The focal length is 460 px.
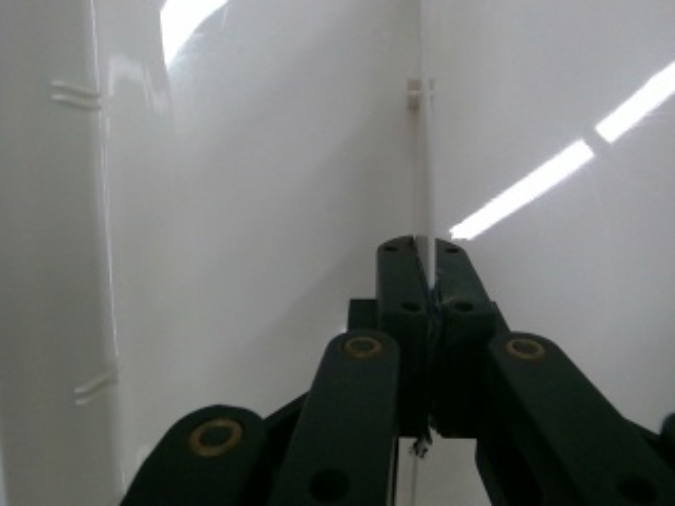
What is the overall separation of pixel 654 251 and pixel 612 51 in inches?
2.75

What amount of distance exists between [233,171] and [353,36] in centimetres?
6.5

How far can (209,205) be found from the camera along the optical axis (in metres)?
0.178

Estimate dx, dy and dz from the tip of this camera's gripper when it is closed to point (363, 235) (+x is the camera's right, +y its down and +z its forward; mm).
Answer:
(-10, -14, 57)

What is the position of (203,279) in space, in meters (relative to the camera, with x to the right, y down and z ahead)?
(-0.051, 0.010, 0.182)

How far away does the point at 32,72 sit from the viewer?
0.154 meters

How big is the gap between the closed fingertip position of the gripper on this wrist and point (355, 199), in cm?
6.3

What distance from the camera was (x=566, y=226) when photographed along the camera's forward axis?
15.5cm

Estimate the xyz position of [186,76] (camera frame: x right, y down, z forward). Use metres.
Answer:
(-0.055, -0.065, 0.174)

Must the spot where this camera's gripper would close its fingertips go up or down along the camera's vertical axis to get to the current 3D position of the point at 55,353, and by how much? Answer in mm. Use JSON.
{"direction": "down", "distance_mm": 28}

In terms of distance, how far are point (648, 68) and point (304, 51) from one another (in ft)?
0.380

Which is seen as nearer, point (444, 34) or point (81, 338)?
point (444, 34)

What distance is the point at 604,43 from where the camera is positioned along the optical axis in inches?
5.54

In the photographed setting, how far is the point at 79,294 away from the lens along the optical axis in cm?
18.0

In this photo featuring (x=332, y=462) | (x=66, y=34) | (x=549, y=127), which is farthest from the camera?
(x=66, y=34)

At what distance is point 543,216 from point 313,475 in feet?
0.442

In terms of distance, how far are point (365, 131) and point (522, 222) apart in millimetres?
64

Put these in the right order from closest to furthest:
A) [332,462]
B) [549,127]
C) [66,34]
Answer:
[332,462], [549,127], [66,34]

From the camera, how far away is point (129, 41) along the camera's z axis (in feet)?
0.578

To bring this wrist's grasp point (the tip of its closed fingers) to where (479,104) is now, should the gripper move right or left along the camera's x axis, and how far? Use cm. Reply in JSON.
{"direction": "right", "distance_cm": 2.9}

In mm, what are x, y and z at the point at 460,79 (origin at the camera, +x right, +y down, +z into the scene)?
(42, -59, 152)

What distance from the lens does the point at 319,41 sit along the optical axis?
0.163 m

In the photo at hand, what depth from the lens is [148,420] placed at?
19.4 centimetres

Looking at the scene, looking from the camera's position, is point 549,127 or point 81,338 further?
point 81,338

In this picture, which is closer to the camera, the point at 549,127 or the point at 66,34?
the point at 549,127

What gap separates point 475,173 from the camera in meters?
0.158

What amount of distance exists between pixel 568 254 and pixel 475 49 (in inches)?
3.06
